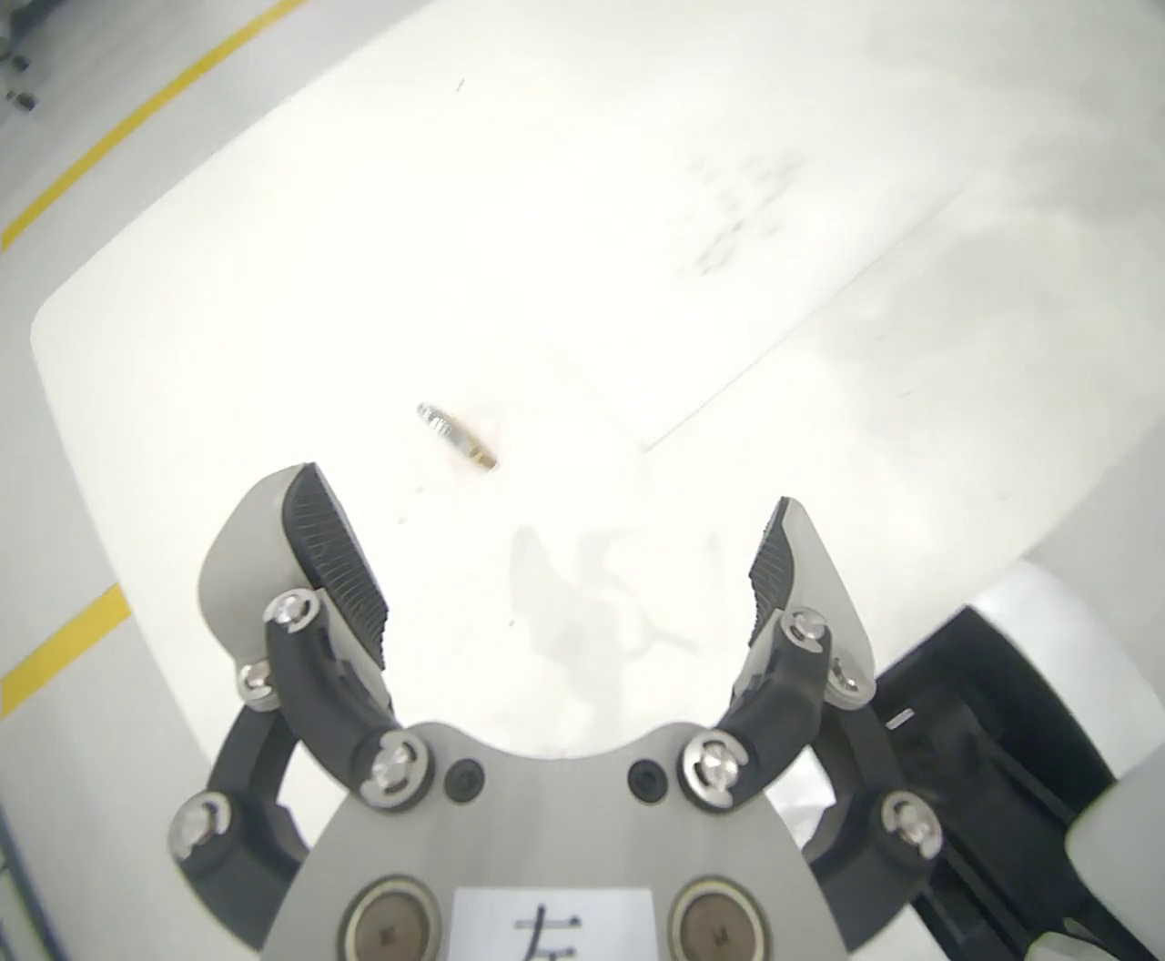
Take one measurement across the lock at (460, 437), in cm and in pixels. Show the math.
Actual span ≈ 5.8 cm
Endpoints: (420, 404), (495, 466)
Span in pixels = √((495 - 420)² + (466 - 404)²) = 97 px
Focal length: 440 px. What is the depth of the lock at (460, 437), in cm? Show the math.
Distance from the camera = focal length · actual span / span in pixels = 440 · 5.8 / 97 = 26.3 cm
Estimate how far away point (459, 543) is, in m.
0.280
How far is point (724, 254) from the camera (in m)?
0.281
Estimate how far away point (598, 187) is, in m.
0.295
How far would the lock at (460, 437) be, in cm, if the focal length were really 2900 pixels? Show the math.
Distance from the camera = focal length · actual span / span in pixels = 2900 · 5.8 / 97 = 173.4 cm
